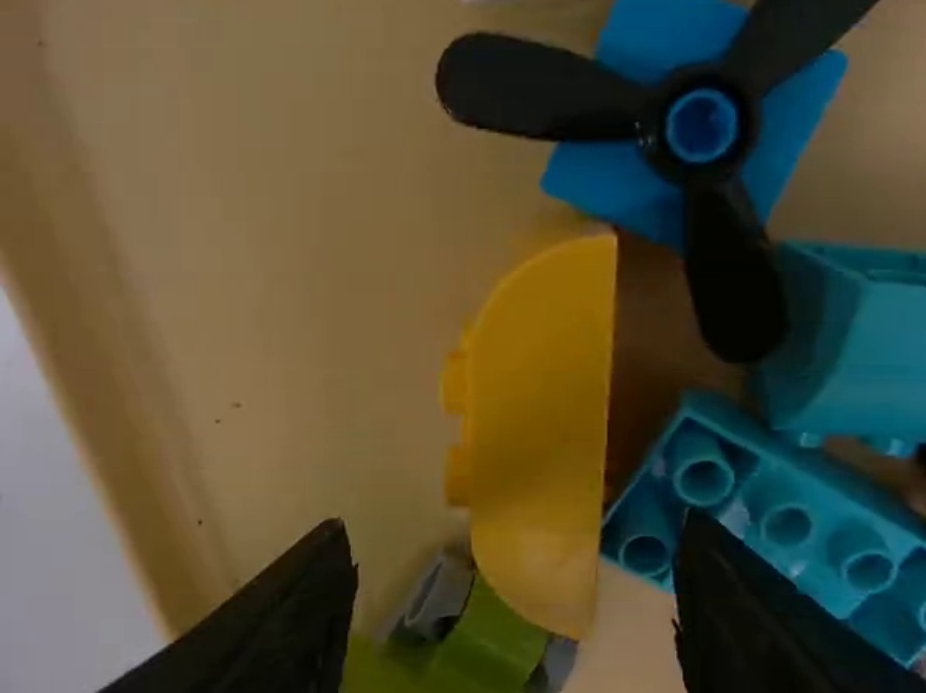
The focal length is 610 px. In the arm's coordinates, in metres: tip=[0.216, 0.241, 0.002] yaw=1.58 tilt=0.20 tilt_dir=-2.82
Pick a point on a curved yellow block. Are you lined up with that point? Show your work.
Curved yellow block: pixel (542, 431)
Spot straight below the gripper: (512, 546)
Error right in the image ≈ 0.004 m
Error up in the image ≈ 0.021 m
Image right, in the arm's axes = (cos(yaw), sin(yaw)) = (cos(1.58), sin(1.58)) = (-0.009, 1.000)
Image up, in the arm's axes = (-sin(yaw), cos(yaw)) = (-1.000, -0.009)
Move = error right * image right + error up * image up = 0.004 * (-0.009, 1.000) + 0.021 * (-1.000, -0.009) = (-0.021, 0.004) m
Goal = tip + move = (0.216, 0.241) + (-0.021, 0.004) = (0.195, 0.245) m
Distance to move = sqrt((-0.021)^2 + 0.004^2) = 0.021 m
Lined up (within 0.02 m)? 0.021 >= 0.02, so no
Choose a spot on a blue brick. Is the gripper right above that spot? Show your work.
Blue brick: pixel (791, 524)
Spot straight below the gripper: (512, 546)
Error right in the image ≈ 0.046 m
Error up in the image ≈ -0.001 m
Image right, in the arm's axes = (cos(yaw), sin(yaw)) = (cos(1.58), sin(1.58)) = (-0.009, 1.000)
Image up, in the arm's axes = (-sin(yaw), cos(yaw)) = (-1.000, -0.009)
Move = error right * image right + error up * image up = 0.046 * (-0.009, 1.000) + (-0.001) * (-1.000, -0.009) = (0.001, 0.046) m
Goal = tip + move = (0.216, 0.241) + (0.001, 0.046) = (0.217, 0.287) m
Distance to move = sqrt(0.001^2 + 0.046^2) = 0.046 m
Lined up (within 0.02 m)? 0.046 >= 0.02, so no
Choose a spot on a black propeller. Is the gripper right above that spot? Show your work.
Black propeller: pixel (717, 120)
Spot straight below the gripper: (512, 546)
Error right in the image ≈ 0.027 m
Error up in the image ≈ 0.063 m
Image right, in the arm's axes = (cos(yaw), sin(yaw)) = (cos(1.58), sin(1.58)) = (-0.009, 1.000)
Image up, in the arm's axes = (-sin(yaw), cos(yaw)) = (-1.000, -0.009)
Move = error right * image right + error up * image up = 0.027 * (-0.009, 1.000) + 0.063 * (-1.000, -0.009) = (-0.063, 0.026) m
Goal = tip + move = (0.216, 0.241) + (-0.063, 0.026) = (0.153, 0.267) m
Distance to move = sqrt((-0.063)^2 + 0.026^2) = 0.068 m
Lined up (within 0.02 m)? 0.068 >= 0.02, so no
